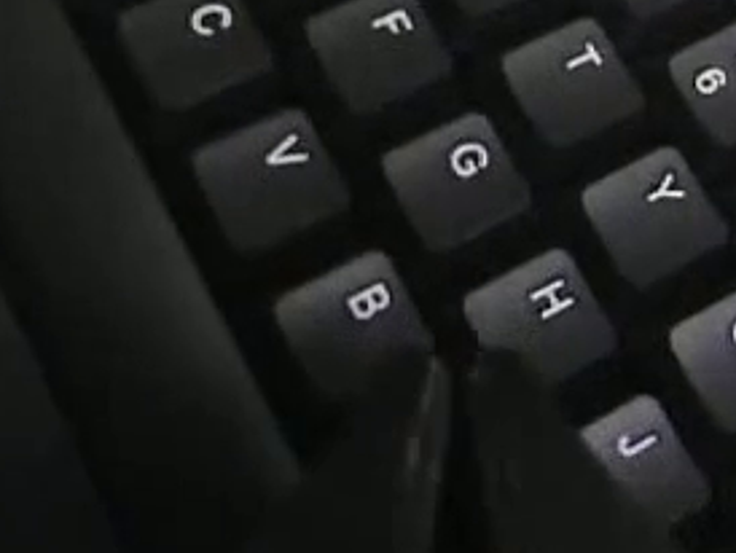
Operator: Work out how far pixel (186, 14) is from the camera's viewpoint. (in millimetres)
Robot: 151 millimetres
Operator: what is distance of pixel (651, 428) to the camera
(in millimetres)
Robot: 146 millimetres
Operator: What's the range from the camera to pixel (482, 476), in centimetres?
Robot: 9.3 centimetres
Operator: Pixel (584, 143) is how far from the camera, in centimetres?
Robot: 15.4 centimetres
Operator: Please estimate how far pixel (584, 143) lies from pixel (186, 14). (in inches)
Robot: 1.9 inches
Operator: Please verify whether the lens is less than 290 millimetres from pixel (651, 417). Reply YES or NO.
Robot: YES
